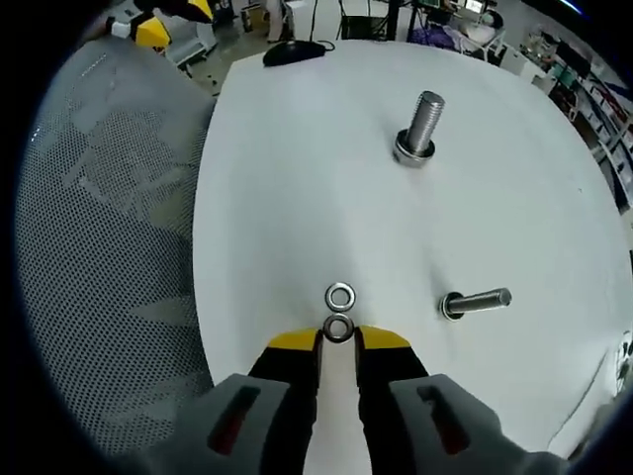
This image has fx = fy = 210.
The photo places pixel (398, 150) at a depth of 16.1 centimetres.
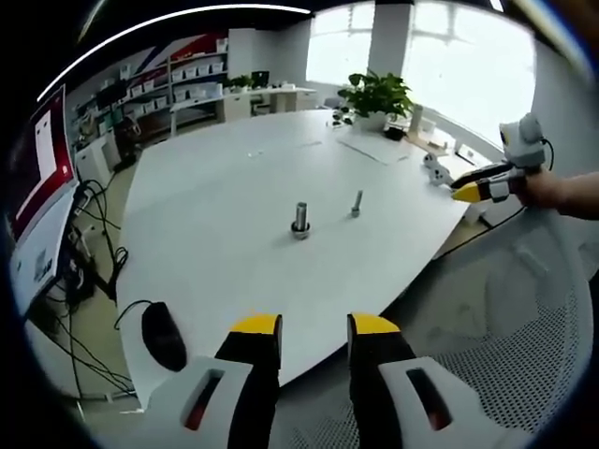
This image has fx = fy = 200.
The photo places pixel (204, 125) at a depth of 348.5 centimetres.
